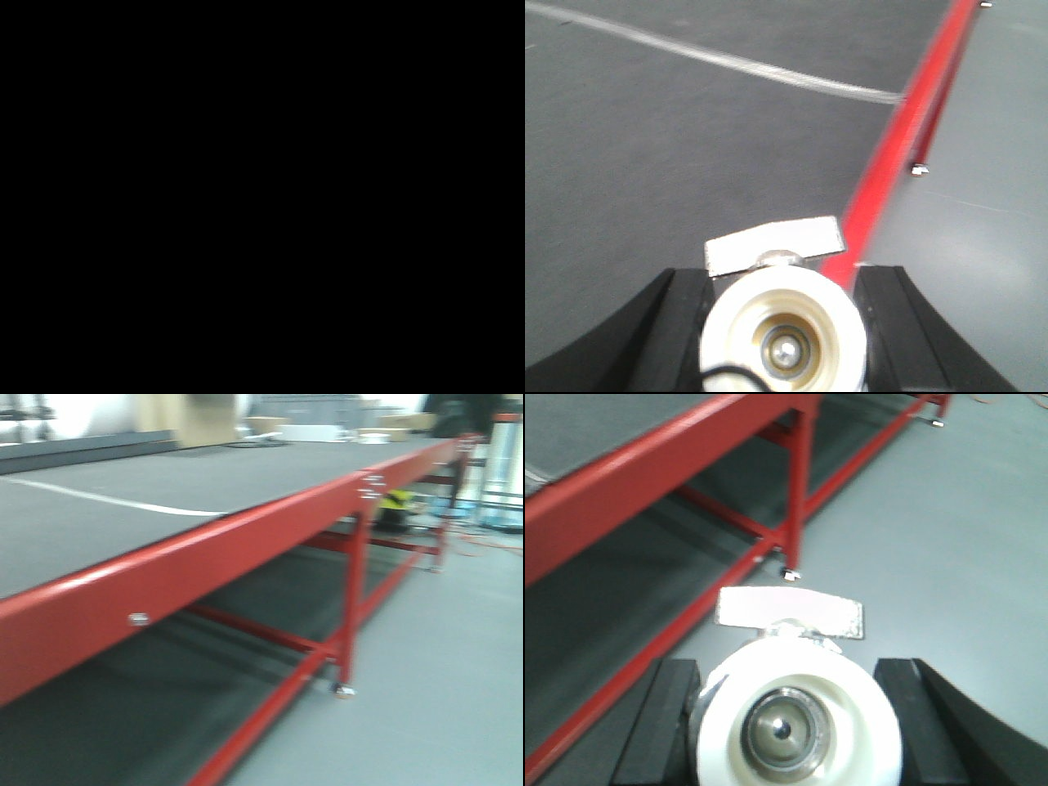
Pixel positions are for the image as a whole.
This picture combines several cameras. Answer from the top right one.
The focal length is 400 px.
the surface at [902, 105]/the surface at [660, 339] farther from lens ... the surface at [902, 105]
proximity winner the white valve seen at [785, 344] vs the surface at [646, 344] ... the surface at [646, 344]
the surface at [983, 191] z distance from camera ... 143.1 cm
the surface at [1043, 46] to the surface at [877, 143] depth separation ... 131.9 cm
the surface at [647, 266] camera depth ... 45.1 cm
